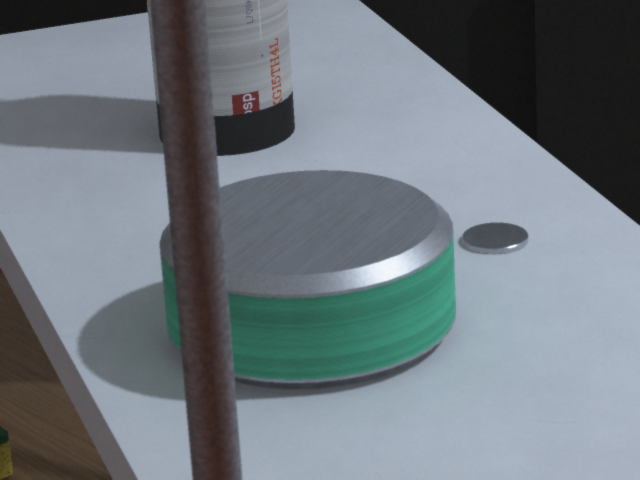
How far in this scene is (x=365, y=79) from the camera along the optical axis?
871mm

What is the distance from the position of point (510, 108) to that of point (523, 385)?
1.678ft

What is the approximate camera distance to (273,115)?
80.7cm

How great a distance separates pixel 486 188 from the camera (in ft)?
2.507

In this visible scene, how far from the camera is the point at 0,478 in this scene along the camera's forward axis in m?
1.189

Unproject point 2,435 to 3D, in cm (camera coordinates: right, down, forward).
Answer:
(-16.5, 10.1, 118.2)

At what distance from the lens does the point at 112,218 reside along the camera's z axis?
0.758m

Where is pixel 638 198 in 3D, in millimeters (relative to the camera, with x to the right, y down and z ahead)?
(156, -20, 1115)

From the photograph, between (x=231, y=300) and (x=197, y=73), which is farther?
(x=231, y=300)

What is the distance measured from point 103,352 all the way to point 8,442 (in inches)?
22.84

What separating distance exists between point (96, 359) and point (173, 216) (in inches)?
7.68

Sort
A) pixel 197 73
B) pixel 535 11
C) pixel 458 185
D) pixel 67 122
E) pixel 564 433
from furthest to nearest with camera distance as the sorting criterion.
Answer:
pixel 535 11 → pixel 67 122 → pixel 458 185 → pixel 564 433 → pixel 197 73

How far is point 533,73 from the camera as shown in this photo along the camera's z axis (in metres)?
1.122

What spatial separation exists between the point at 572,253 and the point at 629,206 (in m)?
0.413

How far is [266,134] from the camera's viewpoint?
0.807 metres

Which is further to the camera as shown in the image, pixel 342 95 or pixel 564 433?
pixel 342 95

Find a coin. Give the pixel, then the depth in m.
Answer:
(495,238), 0.720 m

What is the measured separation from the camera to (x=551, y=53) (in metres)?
1.089
